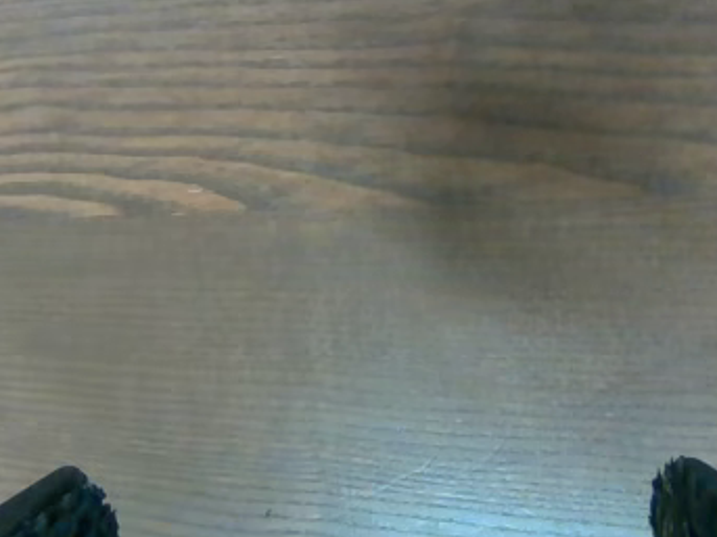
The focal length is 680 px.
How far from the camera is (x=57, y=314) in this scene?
1.011 ft

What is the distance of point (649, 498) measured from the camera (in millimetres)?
242

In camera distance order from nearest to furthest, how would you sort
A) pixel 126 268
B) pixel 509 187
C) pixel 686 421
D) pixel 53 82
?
pixel 686 421
pixel 509 187
pixel 126 268
pixel 53 82

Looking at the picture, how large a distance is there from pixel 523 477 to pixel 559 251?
8.7 cm

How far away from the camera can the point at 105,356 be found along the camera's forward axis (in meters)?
0.30

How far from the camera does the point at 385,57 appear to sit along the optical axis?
0.944 ft

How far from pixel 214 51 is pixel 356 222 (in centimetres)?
10.5

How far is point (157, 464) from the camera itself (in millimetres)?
288

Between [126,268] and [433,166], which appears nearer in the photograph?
[433,166]

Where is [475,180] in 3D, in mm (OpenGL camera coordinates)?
(47, 35, -272)

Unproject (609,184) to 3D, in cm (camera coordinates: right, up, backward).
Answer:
(9.7, 3.2, -25.9)

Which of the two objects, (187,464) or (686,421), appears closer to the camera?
(686,421)

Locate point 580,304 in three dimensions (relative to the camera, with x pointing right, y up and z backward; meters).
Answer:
(0.084, -0.013, -0.256)

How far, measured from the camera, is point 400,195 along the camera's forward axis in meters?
0.28

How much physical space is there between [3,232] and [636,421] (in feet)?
0.94

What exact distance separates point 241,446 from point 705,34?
24.7 cm

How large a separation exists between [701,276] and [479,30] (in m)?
0.13

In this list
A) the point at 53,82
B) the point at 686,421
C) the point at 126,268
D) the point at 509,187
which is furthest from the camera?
the point at 53,82

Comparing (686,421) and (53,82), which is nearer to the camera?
(686,421)

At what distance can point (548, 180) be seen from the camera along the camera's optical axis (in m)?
0.27

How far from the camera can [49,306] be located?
0.31 metres

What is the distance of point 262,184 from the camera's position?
293 millimetres

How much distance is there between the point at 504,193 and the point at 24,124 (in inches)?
8.99
